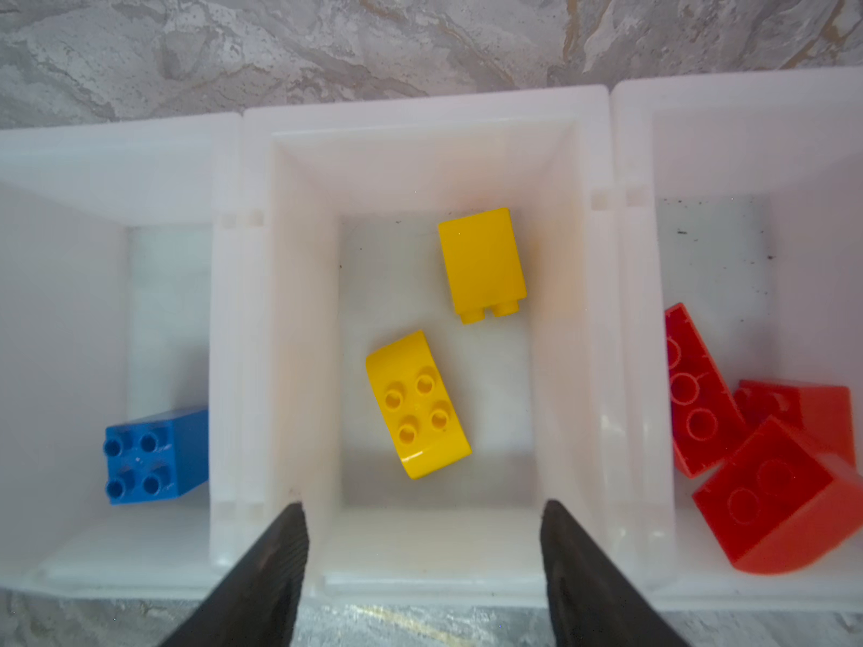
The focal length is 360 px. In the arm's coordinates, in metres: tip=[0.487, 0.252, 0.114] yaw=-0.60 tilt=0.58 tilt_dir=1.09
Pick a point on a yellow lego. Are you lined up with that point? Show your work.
Yellow lego: at (430, 441)
Going straight down, the gripper lands at: (429, 450)
Gap right in the picture ≈ 0.001 m
Gap up in the picture ≈ 0.004 m
Picture right, in the arm's axes = (cos(yaw), sin(yaw)) = (cos(-0.60), sin(-0.60)) = (0.825, -0.565)
Picture up, in the arm's axes = (-sin(yaw), cos(yaw)) = (0.565, 0.825)
Move = gap right · picture right + gap up · picture up = 0.001 · (0.825, -0.565) + 0.004 · (0.565, 0.825) = (0.003, 0.003) m
New position = tip + move = (0.487, 0.252) + (0.003, 0.003) = (0.490, 0.255) m
Distance to move = √(0.003² + 0.003²) = 0.004 m
Lined up (within 0.02 m)? 0.004 < 0.02, so yes
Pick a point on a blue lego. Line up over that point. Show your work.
Blue lego: at (157, 448)
Going straight down, the gripper lands at: (429, 450)
Gap right in the picture ≈ -0.115 m
Gap up in the picture ≈ 0.005 m
Picture right, in the arm's axes = (cos(yaw), sin(yaw)) = (cos(-0.60), sin(-0.60)) = (0.825, -0.565)
Picture up, in the arm's axes = (-sin(yaw), cos(yaw)) = (0.565, 0.825)
Move = gap right · picture right + gap up · picture up = -0.115 · (0.825, -0.565) + 0.005 · (0.565, 0.825) = (-0.092, 0.069) m
New position = tip + move = (0.487, 0.252) + (-0.092, 0.069) = (0.395, 0.321) m
Distance to move = √((-0.092)² + 0.069²) = 0.115 m
Lined up before moving (within 0.02 m)? 0.115 ≥ 0.02, so no
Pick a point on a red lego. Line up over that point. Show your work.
Red lego: at (782, 504)
Going straight down, the gripper lands at: (429, 450)
Gap right in the picture ≈ 0.130 m
Gap up in the picture ≈ -0.011 m
Picture right, in the arm's axes = (cos(yaw), sin(yaw)) = (cos(-0.60), sin(-0.60)) = (0.825, -0.565)
Picture up, in the arm's axes = (-sin(yaw), cos(yaw)) = (0.565, 0.825)
Move = gap right · picture right + gap up · picture up = 0.130 · (0.825, -0.565) + (-0.011) · (0.565, 0.825) = (0.101, -0.083) m
New position = tip + move = (0.487, 0.252) + (0.101, -0.083) = (0.588, 0.169) m
Distance to move = √(0.101² + (-0.083)²) = 0.131 m
Lined up before moving (within 0.02 m)? 0.131 ≥ 0.02, so no
